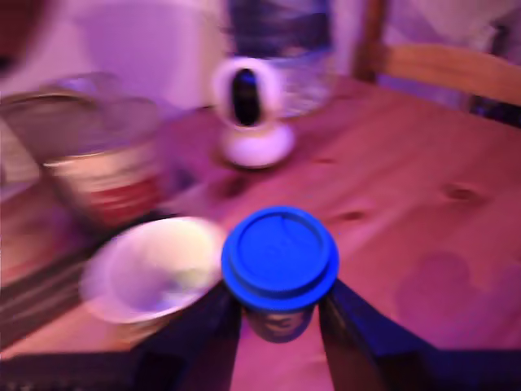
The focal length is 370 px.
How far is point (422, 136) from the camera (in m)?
0.436
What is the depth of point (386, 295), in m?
0.281
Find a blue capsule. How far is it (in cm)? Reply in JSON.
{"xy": [280, 261], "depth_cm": 10.5}
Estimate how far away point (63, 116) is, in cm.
32.2
